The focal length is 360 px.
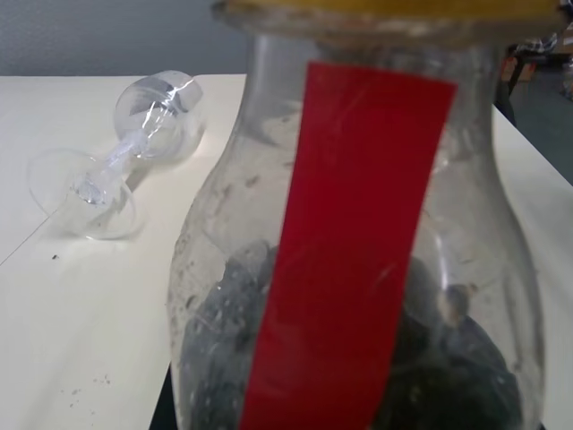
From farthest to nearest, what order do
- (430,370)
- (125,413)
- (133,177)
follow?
(133,177), (125,413), (430,370)

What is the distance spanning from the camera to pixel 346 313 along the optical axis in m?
0.09

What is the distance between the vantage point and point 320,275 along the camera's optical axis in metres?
0.10

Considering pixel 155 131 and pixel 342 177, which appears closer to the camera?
pixel 342 177

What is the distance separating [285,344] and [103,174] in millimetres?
236

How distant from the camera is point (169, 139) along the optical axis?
33.2cm

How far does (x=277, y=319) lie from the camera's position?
9.2 centimetres

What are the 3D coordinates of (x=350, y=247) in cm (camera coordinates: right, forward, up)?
(1.8, 9.9, -0.8)

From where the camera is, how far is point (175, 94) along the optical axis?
321 millimetres

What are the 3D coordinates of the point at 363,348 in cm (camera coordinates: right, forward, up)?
(1.9, 8.6, -3.2)

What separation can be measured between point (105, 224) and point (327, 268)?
218 mm

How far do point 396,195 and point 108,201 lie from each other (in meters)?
0.23

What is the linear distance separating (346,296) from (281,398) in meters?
0.03

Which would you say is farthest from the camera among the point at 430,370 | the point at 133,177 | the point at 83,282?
the point at 133,177

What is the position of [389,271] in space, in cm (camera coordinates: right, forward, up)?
(2.9, 9.8, -1.5)

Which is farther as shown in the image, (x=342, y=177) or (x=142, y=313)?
(x=142, y=313)

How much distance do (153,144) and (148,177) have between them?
0.03 metres

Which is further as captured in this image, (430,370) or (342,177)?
(342,177)

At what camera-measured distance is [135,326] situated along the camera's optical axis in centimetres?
20.0

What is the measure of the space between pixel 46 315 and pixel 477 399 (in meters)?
0.23

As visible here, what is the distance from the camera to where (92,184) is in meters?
0.27

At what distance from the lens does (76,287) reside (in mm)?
223

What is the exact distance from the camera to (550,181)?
1.032 feet
